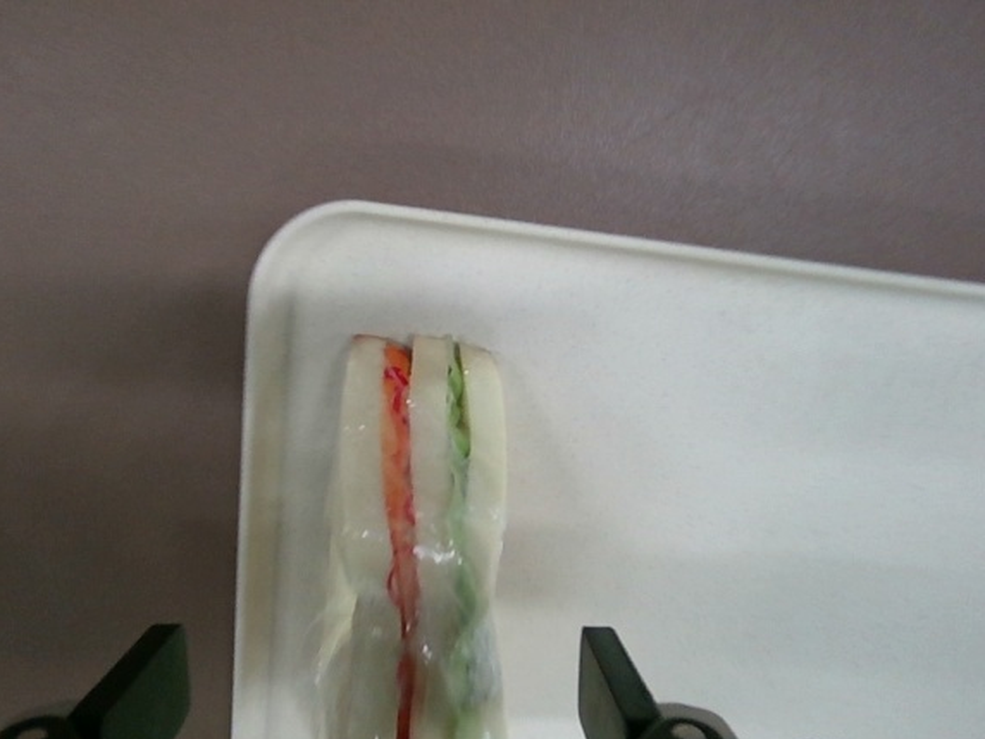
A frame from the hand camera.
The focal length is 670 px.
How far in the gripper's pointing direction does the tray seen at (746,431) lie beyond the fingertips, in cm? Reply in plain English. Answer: About 6.5 centimetres along the axis.
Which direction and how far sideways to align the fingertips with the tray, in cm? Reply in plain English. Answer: Best guess: 11.5 centimetres right.
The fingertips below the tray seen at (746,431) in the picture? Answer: Yes.
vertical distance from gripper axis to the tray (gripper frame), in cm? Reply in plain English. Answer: Moving 3.9 centimetres up aligns it.
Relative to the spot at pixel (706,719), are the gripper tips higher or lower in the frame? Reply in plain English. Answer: The gripper tips are higher in the frame.
